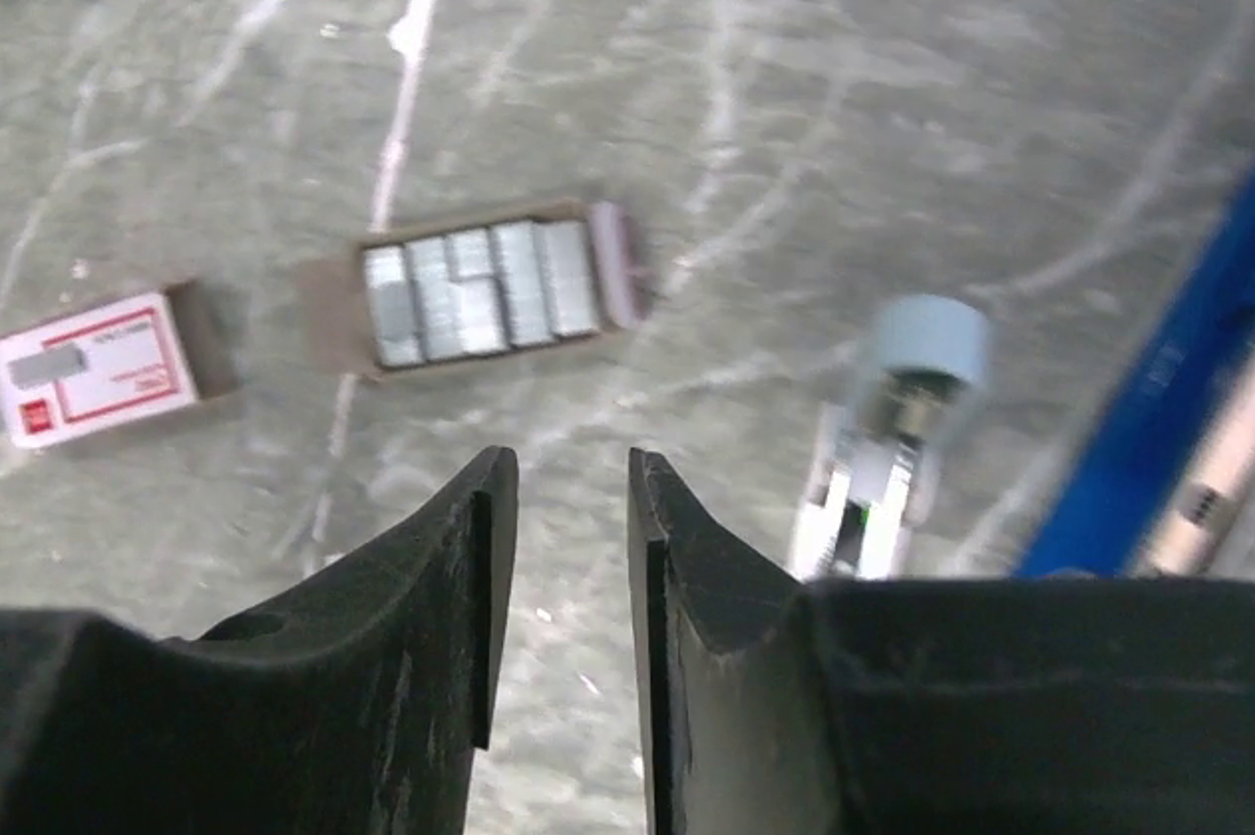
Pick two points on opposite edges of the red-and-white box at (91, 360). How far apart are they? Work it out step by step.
Real size ≈ 3.6 cm
Edge pixels: (77, 314), (112, 426)
Size in pixels = √((112 - 77)² + (426 - 314)²) = 117 px
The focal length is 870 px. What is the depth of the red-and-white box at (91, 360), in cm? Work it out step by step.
Depth = focal length × real size / size in pixels = 870 × 3.6 / 117 = 26.8 cm
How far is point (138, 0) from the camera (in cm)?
26.8
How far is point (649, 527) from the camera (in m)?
0.106
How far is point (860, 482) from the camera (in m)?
0.237
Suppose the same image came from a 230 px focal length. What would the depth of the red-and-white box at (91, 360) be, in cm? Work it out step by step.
Depth = focal length × real size / size in pixels = 230 × 3.6 / 117 = 7.1 cm
